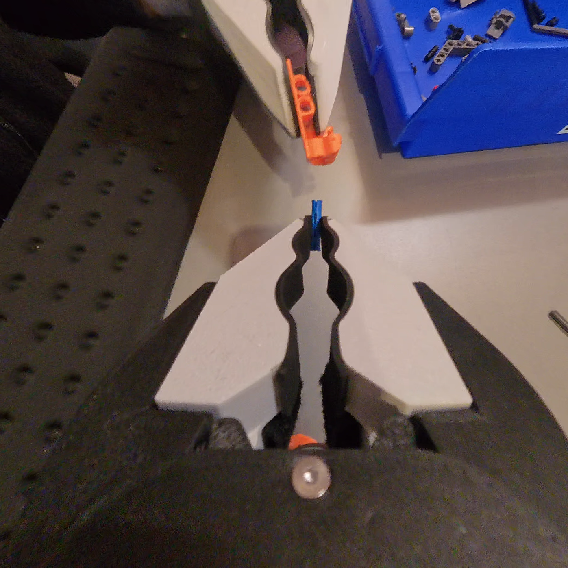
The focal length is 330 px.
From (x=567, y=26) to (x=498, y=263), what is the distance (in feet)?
0.829

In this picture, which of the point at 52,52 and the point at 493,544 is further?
the point at 52,52

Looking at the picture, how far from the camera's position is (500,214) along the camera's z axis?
21.8cm

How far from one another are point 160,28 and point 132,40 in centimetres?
3.2

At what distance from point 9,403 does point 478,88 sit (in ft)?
0.922

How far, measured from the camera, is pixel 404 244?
214mm

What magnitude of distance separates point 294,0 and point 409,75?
7.9 cm

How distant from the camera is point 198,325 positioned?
84mm

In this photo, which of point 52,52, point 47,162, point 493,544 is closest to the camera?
point 493,544

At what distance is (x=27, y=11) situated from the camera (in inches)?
10.33

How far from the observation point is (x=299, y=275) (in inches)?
4.11

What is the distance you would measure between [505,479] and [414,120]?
18.3 cm

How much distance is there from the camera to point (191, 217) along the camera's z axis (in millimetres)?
214

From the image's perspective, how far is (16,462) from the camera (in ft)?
0.568

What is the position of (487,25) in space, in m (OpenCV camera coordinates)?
(0.182, -0.233, 0.254)

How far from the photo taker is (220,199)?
223mm

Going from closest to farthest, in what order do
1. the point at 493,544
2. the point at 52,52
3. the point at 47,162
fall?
the point at 493,544 → the point at 47,162 → the point at 52,52

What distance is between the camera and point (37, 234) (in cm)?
19.7

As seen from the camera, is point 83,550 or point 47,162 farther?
point 47,162

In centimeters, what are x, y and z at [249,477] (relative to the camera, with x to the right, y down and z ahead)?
(-0.5, 2.8, 5.3)

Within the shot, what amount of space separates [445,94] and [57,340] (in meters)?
0.238

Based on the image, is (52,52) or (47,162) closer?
(47,162)

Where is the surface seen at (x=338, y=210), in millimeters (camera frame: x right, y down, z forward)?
(39, -52, 221)
